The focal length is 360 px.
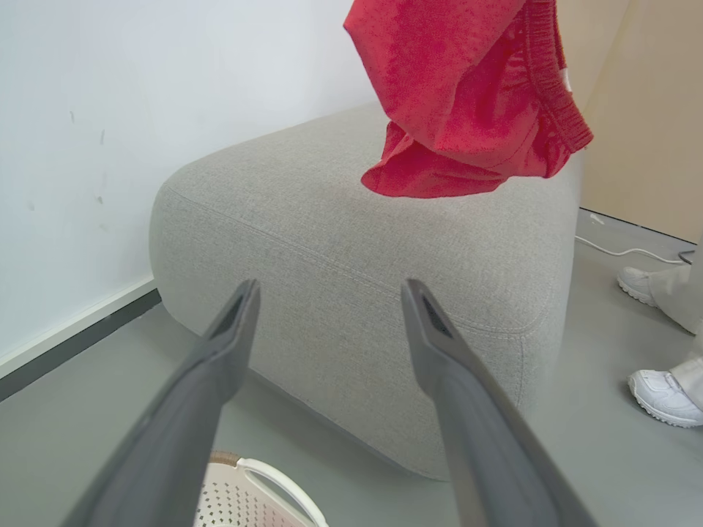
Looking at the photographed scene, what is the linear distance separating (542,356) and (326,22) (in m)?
0.868

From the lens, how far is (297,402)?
1.572 feet

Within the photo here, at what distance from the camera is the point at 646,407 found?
655mm

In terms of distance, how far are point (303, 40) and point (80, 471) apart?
2.999ft

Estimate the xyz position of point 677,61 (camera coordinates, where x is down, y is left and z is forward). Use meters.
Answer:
(-0.606, -0.974, 1.092)

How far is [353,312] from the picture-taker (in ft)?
1.245

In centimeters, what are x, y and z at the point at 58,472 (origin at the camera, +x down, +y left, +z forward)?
(28.6, 40.0, 43.3)

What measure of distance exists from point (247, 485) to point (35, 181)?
1.610 feet

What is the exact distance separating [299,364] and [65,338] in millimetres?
439

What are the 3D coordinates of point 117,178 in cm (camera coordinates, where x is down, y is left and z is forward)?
(-14.0, 38.1, 55.9)

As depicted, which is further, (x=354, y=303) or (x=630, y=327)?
(x=630, y=327)

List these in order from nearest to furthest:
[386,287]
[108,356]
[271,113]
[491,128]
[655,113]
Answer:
1. [491,128]
2. [386,287]
3. [108,356]
4. [271,113]
5. [655,113]

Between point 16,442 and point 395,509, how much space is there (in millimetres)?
550

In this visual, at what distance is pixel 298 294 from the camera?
1.317 ft

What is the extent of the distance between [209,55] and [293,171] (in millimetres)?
331

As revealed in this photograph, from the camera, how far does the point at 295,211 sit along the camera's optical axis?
430mm

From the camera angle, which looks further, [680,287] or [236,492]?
[680,287]

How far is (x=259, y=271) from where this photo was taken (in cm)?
41.6

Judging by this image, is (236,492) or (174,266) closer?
(236,492)

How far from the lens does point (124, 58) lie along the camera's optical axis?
50.5 centimetres

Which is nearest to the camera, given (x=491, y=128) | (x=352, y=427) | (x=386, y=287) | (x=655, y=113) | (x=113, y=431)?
(x=491, y=128)

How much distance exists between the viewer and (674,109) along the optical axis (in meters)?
1.146

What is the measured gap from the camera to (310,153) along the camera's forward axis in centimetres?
53.7
